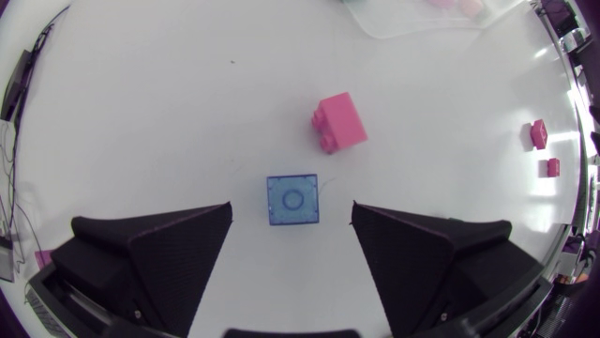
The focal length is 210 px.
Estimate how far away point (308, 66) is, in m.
0.156
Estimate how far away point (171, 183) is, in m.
0.148
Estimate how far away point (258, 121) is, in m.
0.152
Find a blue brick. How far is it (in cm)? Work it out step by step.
Position in the image: (292, 199)
Edges: (267, 201), (317, 198)
Span in pixels = sqrt((317 - 267)**2 + (201 - 198)**2) = 50 px
True span ~ 3.1 cm
Depth = focal length * true span / span in pixels = 210 * 3.1 / 50 = 13.0 cm
